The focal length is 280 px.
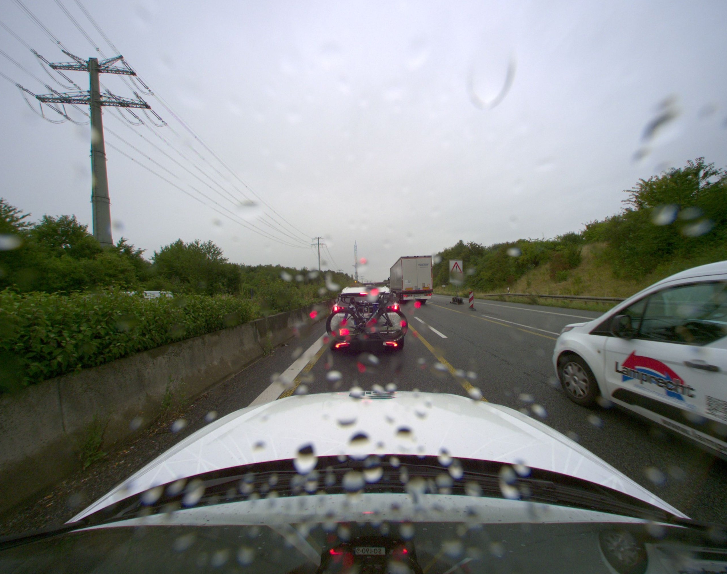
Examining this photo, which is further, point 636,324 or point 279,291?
point 279,291

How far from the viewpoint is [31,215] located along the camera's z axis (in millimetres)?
26433

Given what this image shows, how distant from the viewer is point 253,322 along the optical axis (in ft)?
20.8

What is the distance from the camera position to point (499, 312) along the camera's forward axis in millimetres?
15654

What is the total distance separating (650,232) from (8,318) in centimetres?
3081

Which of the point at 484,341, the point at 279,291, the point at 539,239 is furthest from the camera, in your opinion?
the point at 539,239

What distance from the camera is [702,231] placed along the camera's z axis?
17.2 meters

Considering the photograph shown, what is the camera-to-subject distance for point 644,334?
246cm

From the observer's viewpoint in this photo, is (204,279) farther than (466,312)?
Yes

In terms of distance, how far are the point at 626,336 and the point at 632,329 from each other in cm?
9

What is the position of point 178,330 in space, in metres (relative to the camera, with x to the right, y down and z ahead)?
(-2.56, 0.60, 3.89)

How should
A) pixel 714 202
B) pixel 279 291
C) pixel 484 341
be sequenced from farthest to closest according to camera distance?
pixel 714 202 → pixel 279 291 → pixel 484 341

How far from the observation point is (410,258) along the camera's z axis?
22.6 metres

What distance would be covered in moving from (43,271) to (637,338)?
31928 millimetres

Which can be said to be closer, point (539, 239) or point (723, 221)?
point (723, 221)

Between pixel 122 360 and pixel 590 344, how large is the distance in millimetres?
5310

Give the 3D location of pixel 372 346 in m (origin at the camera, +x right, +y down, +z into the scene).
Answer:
(0.19, 1.16, 5.52)

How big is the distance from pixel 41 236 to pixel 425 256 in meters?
39.3

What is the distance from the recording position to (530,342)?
7.16 metres

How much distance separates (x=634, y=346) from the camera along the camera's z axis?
2.71 meters

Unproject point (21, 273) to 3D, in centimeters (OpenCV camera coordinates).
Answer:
(-2361, -92, 1959)

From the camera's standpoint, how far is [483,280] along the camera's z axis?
42.1 m

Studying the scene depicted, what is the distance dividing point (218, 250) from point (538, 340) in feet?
148
